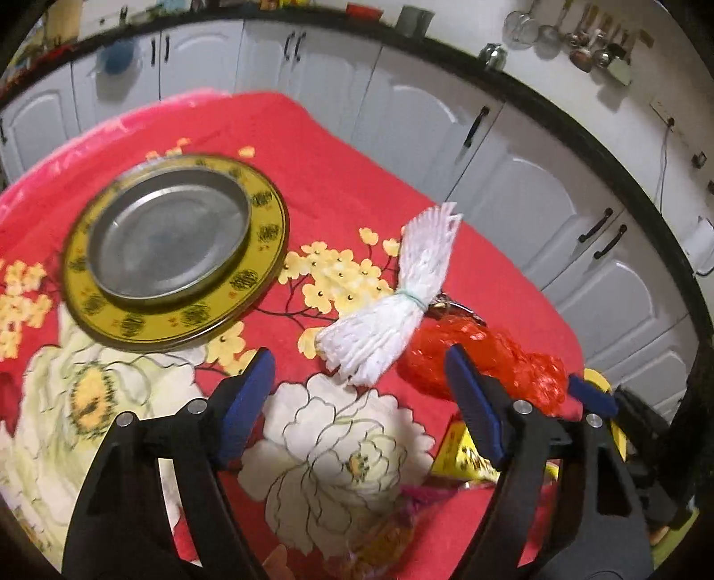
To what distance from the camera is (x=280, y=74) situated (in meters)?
0.854

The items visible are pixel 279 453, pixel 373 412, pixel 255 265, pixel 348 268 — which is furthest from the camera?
pixel 348 268

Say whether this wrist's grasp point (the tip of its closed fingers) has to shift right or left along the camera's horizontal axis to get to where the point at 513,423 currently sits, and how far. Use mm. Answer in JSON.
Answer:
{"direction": "right", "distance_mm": 47}

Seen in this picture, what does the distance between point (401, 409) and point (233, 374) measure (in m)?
0.103

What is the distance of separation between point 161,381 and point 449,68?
798 mm

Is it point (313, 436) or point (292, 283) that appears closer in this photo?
point (313, 436)

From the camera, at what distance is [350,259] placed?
8.13 inches

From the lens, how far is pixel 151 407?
106 mm

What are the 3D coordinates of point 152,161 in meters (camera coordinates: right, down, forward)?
(-0.199, -0.119, 0.193)

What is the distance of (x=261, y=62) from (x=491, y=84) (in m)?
0.987

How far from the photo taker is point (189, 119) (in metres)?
0.257

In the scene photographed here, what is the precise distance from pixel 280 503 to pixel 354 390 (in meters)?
0.082

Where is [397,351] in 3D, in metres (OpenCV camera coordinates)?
(0.024, 0.039, 0.155)

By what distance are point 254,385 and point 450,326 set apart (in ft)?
0.376

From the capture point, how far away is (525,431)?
0.058 metres

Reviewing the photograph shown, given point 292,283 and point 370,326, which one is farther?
point 292,283

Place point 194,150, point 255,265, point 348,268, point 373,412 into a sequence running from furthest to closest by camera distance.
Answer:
point 194,150
point 348,268
point 255,265
point 373,412

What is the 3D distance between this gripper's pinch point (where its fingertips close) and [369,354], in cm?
1.7

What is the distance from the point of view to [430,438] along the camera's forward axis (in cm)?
15.1

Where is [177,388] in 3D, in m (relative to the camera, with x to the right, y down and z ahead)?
(-0.098, 0.057, 0.119)

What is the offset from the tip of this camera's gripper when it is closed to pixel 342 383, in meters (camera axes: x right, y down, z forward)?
(-0.008, 0.025, 0.028)

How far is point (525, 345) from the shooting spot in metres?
0.219

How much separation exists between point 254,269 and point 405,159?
726 millimetres

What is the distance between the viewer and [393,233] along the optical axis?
9.31 inches

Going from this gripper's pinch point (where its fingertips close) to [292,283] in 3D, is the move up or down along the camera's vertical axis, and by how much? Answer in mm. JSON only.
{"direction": "up", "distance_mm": 36}

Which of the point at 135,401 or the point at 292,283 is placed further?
the point at 292,283

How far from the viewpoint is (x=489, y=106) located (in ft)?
1.684
